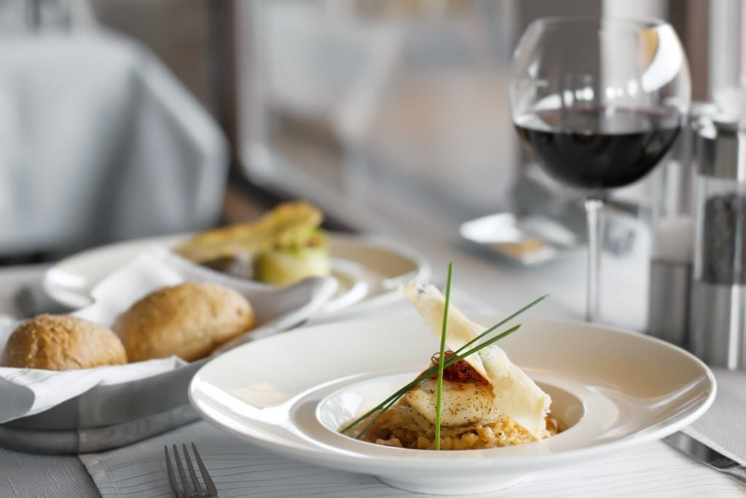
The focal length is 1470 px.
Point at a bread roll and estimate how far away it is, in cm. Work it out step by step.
Position in the image: (183, 321)
Edges: (119, 335), (251, 309)
Apparent size = sqrt((251 - 119)^2 + (335 - 309)^2) = 135 px
True size ≈ 7.5 cm
Depth = focal length * true size / apparent size = 1470 * 7.5 / 135 = 81.7 cm
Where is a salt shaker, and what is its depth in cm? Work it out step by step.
Position in the image: (674, 235)
Edges: (665, 340), (694, 102)
Apparent size = sqrt((694 - 665)^2 + (340 - 102)^2) = 240 px
True size ≈ 14.7 cm
Depth = focal length * true size / apparent size = 1470 * 14.7 / 240 = 90.0 cm
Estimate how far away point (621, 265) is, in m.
1.104
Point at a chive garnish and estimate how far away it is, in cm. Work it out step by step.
Position in the image: (440, 364)
Edges: (342, 432), (548, 294)
Apparent size = sqrt((548 - 342)^2 + (432 - 294)^2) = 248 px
True size ≈ 11.7 cm
Depth = focal length * true size / apparent size = 1470 * 11.7 / 248 = 69.4 cm
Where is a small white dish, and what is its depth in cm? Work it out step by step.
Position in the image: (347, 254)
Edges: (46, 275), (428, 269)
Apparent size = sqrt((428 - 46)^2 + (275 - 269)^2) = 382 px
True size ≈ 26.9 cm
Depth = focal length * true size / apparent size = 1470 * 26.9 / 382 = 103.5 cm
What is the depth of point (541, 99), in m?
0.887
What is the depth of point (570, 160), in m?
0.881
